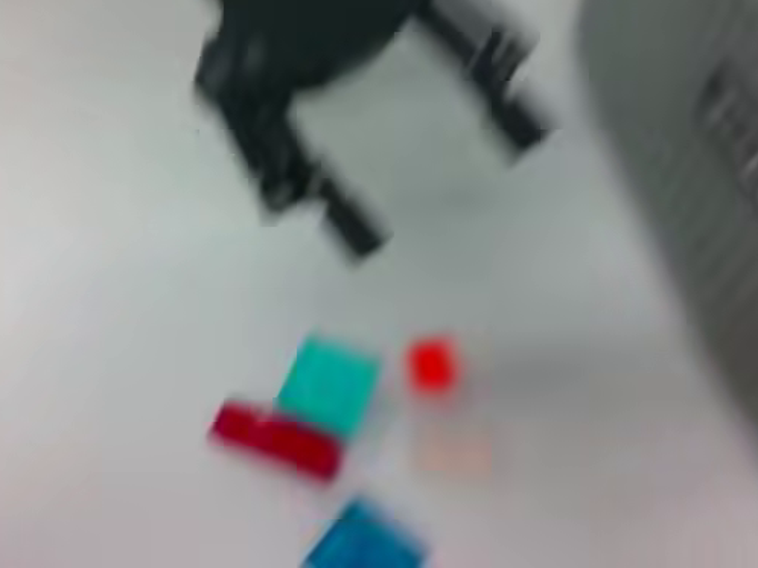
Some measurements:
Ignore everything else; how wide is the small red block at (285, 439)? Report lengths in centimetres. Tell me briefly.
roughly 1.6 centimeters
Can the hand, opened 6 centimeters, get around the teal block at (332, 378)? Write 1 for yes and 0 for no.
1
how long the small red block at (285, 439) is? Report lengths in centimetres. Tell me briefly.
Around 5.0 centimeters, longest side.
